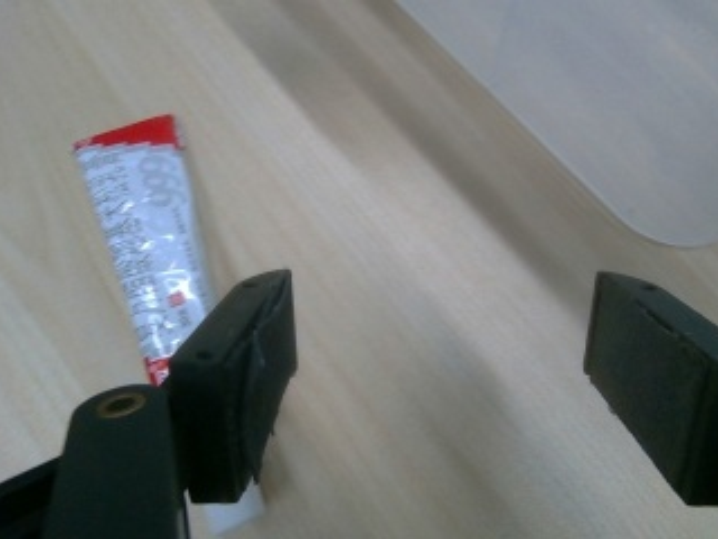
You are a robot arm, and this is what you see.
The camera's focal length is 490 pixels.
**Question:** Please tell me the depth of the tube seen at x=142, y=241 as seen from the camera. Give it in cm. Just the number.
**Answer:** 14.2

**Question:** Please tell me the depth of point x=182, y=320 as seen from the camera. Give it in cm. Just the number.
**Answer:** 13.3

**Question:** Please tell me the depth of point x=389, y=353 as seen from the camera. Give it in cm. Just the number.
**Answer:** 14.5

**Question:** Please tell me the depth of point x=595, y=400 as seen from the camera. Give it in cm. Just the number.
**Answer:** 13.9

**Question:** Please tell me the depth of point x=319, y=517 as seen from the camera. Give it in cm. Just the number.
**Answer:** 13.2

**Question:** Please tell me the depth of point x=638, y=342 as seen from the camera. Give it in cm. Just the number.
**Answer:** 8.0

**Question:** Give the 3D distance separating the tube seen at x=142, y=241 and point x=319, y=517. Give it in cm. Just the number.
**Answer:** 9.1

